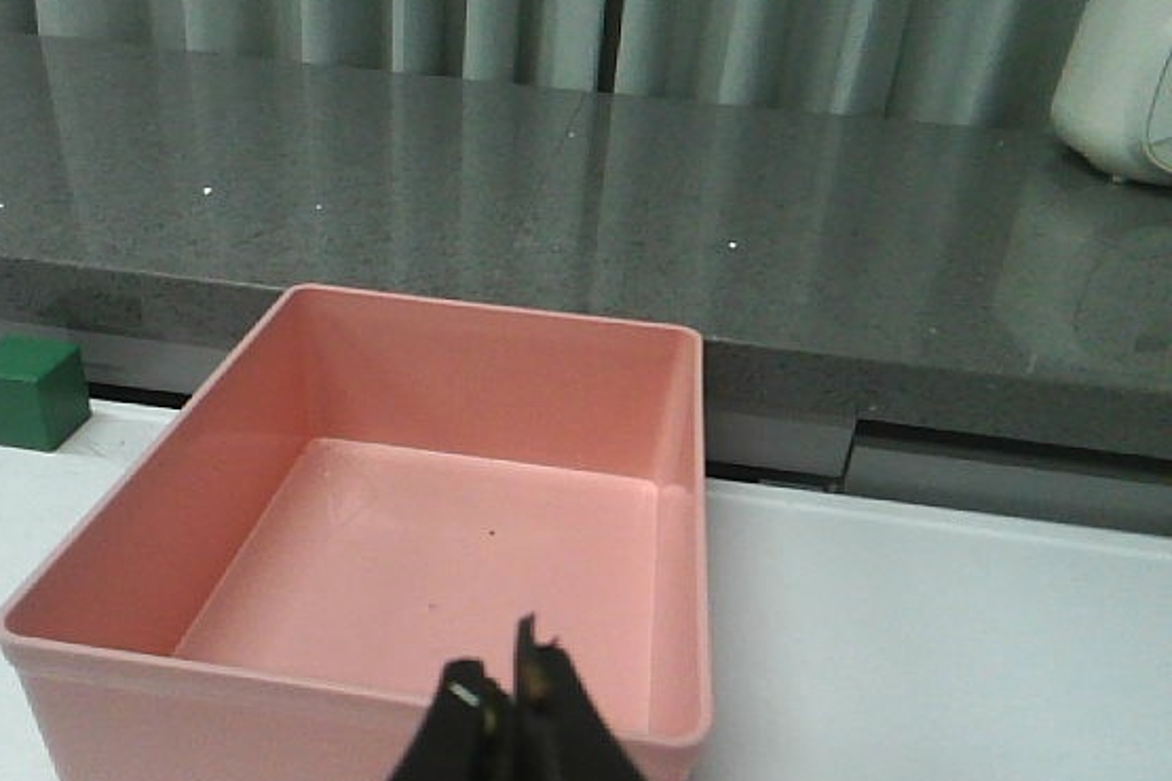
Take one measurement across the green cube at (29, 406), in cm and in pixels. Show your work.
Real size ≈ 7.2 cm
Opposite edges: (16, 337), (37, 449)
Apparent size = √((37 - 16)² + (449 - 337)²) = 114 px
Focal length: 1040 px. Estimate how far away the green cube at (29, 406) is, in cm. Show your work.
Distance from the camera = focal length · real size / apparent size = 1040 · 7.2 / 114 = 65.7 cm
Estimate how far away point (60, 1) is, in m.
1.20
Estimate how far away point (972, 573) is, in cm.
57.1
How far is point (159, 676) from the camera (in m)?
0.34
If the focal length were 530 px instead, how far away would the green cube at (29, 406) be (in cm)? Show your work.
Distance from the camera = focal length · real size / apparent size = 530 · 7.2 / 114 = 33.5 cm
